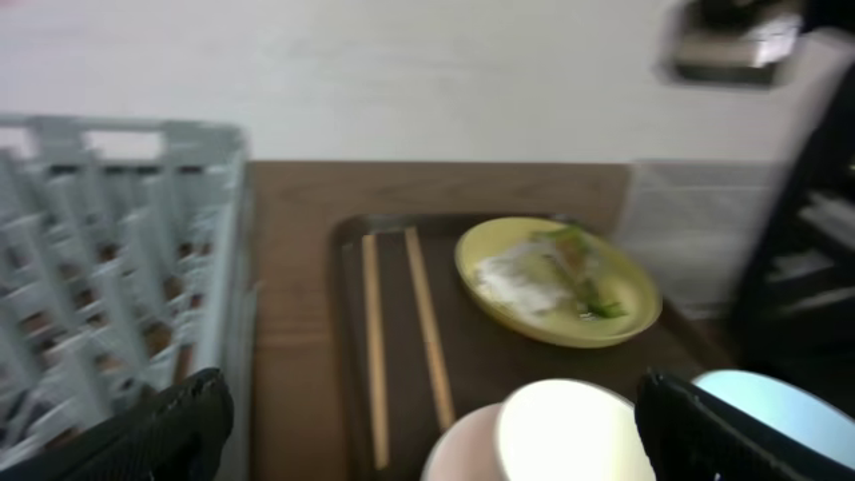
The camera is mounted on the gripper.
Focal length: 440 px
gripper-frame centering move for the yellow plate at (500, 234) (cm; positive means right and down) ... 7.4, 12.7
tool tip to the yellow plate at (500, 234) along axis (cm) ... 35.3
